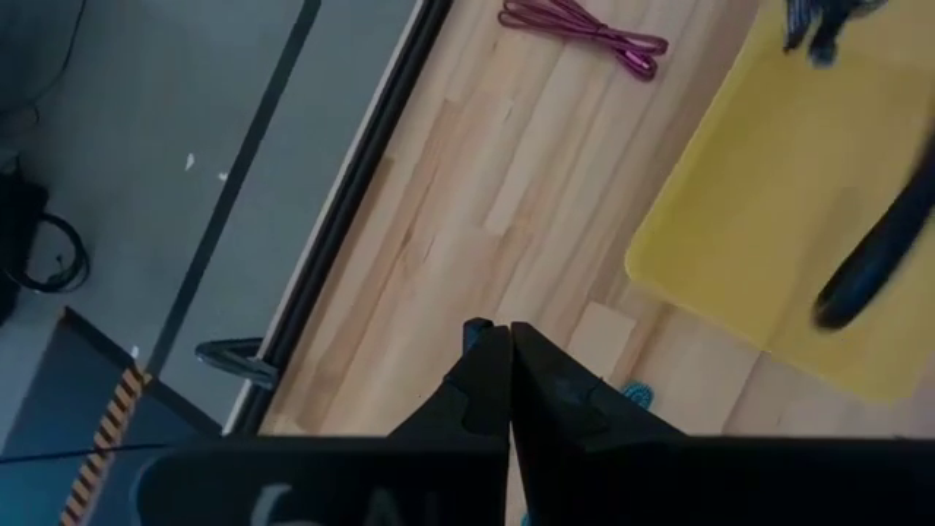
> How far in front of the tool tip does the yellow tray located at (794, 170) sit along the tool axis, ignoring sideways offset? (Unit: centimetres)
28.2 centimetres
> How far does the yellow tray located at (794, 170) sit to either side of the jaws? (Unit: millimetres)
right by 247 millimetres
